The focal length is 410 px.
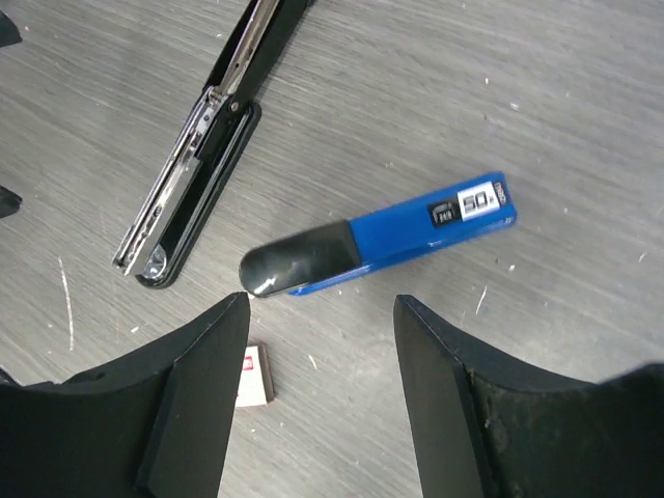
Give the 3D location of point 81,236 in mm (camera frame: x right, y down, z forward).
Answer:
(-203, -15, 335)

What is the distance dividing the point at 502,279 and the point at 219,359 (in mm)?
179

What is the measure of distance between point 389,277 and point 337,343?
0.183 feet

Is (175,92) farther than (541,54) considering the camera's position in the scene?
Yes

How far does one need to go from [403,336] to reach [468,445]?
0.060 metres

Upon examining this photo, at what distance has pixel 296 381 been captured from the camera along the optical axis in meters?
0.276

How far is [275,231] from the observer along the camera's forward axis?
0.278m

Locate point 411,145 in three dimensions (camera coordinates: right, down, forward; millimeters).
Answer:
(51, -65, 247)

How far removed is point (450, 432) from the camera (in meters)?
0.084

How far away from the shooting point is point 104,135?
1.064ft

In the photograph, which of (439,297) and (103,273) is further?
(103,273)

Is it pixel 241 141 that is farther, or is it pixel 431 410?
pixel 241 141

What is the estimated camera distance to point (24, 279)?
35.9cm

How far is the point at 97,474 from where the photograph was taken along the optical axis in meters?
0.058

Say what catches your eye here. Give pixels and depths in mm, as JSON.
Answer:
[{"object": "blue stapler", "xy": [403, 232], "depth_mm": 203}]

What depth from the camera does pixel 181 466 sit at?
8.2cm

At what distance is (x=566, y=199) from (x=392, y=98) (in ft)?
0.380

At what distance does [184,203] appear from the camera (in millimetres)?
287
